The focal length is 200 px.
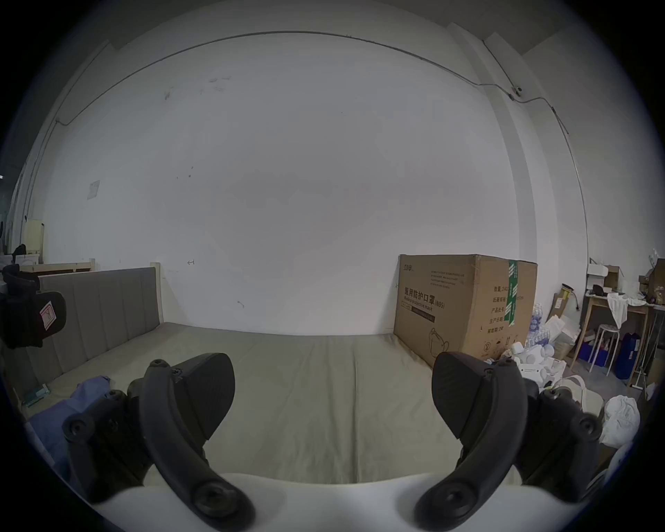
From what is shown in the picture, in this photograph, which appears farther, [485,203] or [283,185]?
[485,203]

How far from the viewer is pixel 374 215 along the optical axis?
1.097m

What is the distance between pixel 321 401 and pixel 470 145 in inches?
76.48

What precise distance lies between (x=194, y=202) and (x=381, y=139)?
1228 mm

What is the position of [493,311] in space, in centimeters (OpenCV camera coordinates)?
(61.2, 17.2, 57.1)

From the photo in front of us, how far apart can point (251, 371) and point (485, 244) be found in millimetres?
1685

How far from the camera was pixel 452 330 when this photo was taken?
0.636m

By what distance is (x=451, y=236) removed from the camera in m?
1.166

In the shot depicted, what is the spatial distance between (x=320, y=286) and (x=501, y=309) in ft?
2.917

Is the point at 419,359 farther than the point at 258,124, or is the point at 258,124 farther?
the point at 258,124

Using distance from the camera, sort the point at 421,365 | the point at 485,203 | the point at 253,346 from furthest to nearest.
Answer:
1. the point at 485,203
2. the point at 253,346
3. the point at 421,365

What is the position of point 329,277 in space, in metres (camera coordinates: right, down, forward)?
(-0.015, 0.060, 1.083)

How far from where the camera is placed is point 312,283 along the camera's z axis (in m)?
1.071

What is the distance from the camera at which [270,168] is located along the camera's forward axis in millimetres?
1004

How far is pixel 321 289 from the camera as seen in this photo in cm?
108.0

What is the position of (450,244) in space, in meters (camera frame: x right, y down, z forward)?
(0.791, -0.150, 1.167)

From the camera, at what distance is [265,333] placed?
104.2cm

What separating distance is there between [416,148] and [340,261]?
934mm

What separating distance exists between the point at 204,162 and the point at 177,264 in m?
0.647

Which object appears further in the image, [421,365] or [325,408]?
[421,365]

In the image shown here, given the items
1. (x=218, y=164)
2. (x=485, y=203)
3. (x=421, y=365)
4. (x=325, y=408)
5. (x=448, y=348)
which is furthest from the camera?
(x=485, y=203)

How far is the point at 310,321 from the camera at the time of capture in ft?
3.533

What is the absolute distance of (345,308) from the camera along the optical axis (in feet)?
3.622
